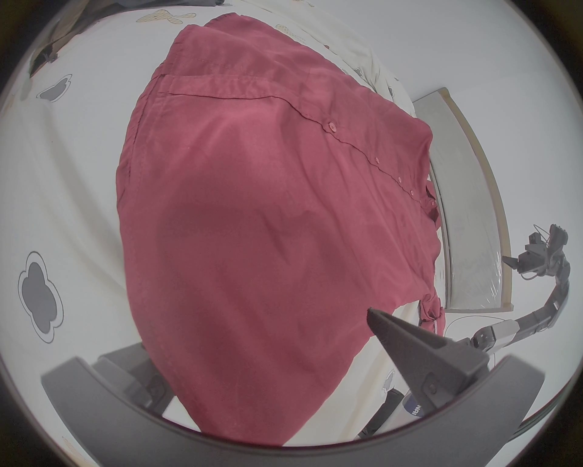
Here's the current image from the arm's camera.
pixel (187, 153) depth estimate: 6 centimeters.
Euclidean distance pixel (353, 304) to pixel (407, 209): 23 centimeters.
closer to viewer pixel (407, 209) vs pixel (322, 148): Pixel (322, 148).
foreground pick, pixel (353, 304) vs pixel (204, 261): Pixel (204, 261).
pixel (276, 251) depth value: 8 centimeters.
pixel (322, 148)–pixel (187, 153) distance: 10 centimeters.
